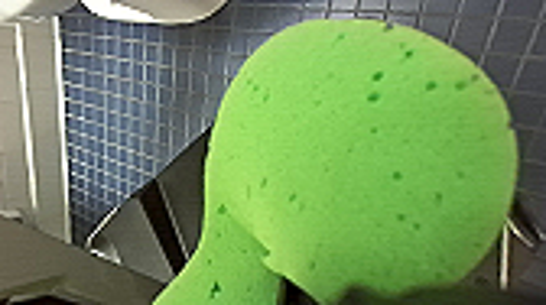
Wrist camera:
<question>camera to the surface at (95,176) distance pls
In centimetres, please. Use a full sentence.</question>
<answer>The surface at (95,176) appears at a camera distance of 96.9 cm.</answer>
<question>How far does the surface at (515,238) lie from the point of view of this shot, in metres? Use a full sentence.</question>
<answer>The distance from the camera to the surface at (515,238) is 0.238 m.</answer>
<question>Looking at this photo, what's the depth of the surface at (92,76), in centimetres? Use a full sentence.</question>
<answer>The surface at (92,76) is at a depth of 87.5 cm.</answer>
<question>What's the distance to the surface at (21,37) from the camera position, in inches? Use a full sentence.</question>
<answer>The surface at (21,37) sits 32.8 in from the camera.</answer>
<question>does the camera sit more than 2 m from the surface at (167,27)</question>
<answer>no</answer>
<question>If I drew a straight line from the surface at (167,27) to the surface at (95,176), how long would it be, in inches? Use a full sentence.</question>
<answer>From the surface at (167,27) to the surface at (95,176) it is 22.8 in.</answer>
